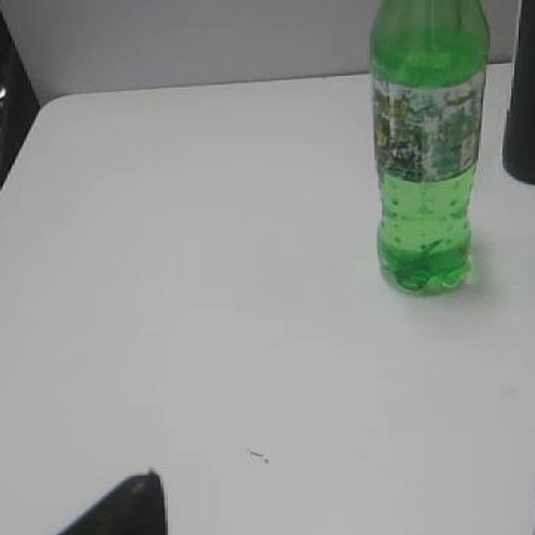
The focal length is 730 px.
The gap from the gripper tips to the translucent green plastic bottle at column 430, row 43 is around 29.5 cm.
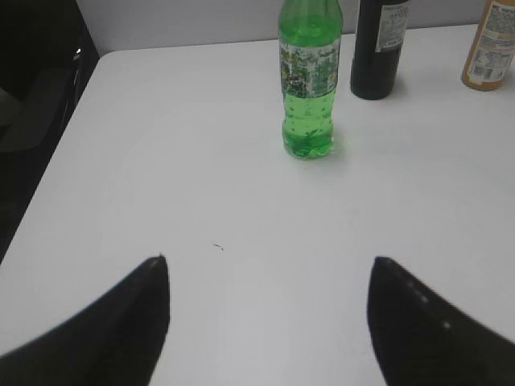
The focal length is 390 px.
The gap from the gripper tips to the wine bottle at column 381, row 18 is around 42.6 cm.
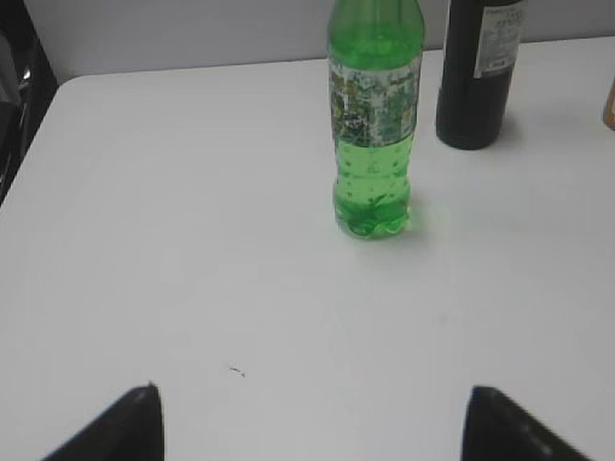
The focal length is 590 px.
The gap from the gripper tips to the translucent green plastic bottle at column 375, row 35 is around 29.5 cm.
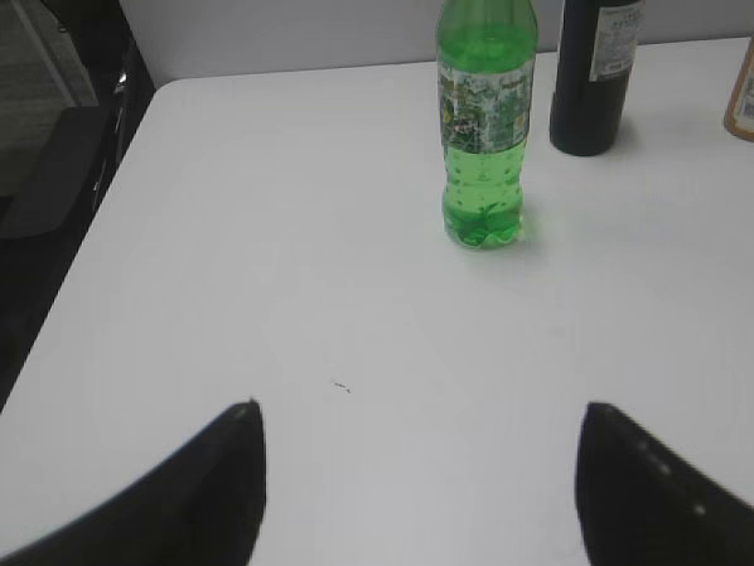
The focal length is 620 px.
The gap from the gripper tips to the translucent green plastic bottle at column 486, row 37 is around 29.4 cm.
